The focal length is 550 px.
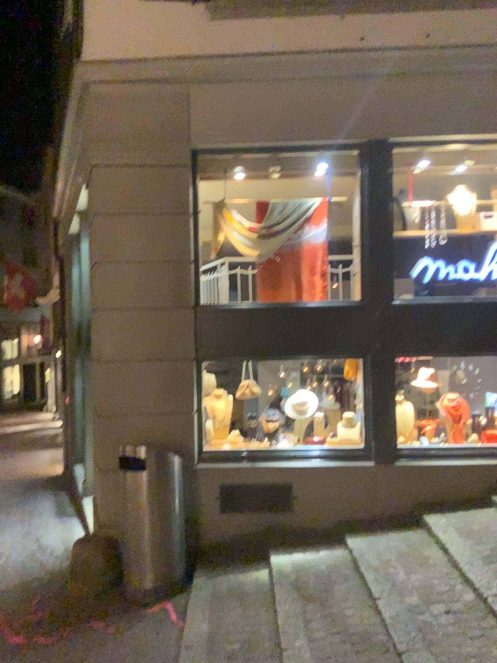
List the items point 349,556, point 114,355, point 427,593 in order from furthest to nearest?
point 114,355 → point 349,556 → point 427,593

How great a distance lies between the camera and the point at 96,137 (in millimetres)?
4781

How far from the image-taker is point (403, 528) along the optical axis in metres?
4.73

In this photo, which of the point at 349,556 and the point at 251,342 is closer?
the point at 349,556

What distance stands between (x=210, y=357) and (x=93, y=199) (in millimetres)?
1719

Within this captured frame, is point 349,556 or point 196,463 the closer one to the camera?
point 349,556

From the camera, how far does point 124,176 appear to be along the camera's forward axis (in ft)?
15.8

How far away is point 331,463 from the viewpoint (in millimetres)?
4828

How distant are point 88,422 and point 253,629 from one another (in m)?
2.27

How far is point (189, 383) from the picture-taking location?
191 inches

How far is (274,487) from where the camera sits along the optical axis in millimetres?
4809

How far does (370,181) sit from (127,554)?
3.75 m

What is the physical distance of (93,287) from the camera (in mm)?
4809

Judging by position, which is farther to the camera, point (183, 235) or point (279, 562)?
point (183, 235)

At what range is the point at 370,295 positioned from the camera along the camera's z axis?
493cm

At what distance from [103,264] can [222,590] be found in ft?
9.27

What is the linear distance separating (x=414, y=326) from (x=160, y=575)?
9.81 feet

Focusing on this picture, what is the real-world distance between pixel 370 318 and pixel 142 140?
2.55m

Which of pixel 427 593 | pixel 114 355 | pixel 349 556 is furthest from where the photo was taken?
pixel 114 355

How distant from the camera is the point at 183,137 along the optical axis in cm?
483

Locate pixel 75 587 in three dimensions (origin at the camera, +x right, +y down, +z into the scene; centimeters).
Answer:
(-138, 210, 439)

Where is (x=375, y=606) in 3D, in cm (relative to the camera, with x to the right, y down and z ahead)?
(80, 177, 345)

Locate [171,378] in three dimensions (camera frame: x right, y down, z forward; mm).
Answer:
(-674, 474, 4836)
